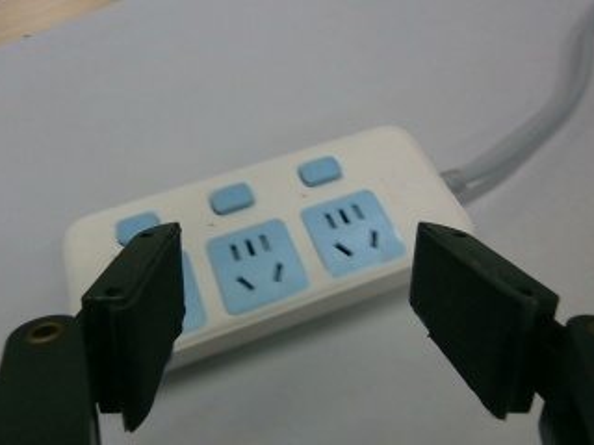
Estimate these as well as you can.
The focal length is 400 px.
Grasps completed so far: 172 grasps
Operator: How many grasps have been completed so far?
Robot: 172 grasps
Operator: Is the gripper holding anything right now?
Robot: No, the gripper's jaws are open and not holding anything.
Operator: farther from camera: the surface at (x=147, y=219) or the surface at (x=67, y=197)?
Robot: The surface at (x=67, y=197).
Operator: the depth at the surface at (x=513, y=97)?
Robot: 26.7 cm.
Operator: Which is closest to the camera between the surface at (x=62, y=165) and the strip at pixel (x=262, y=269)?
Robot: The strip at pixel (x=262, y=269).
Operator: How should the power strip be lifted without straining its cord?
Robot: Grip the body, not the cord.
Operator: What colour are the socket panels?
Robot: The socket panels are light blue.
